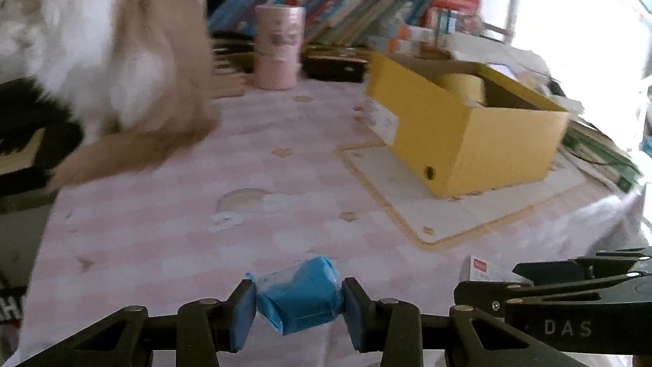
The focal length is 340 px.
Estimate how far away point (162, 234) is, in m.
0.31
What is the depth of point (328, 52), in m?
0.69
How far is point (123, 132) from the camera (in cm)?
39.3
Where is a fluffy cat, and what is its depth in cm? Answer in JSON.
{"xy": [106, 27], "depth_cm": 31.2}
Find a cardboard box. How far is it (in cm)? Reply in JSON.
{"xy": [461, 149], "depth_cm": 34.0}
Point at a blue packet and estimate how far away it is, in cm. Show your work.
Location: (299, 298)
Opposite edges: (290, 266), (305, 329)
Size in pixels = √((305 - 290)² + (329 - 266)²) = 65 px
Real size ≈ 3.0 cm
Distance from the camera = focal length · real size / size in pixels = 340 · 3.0 / 65 = 15.7 cm
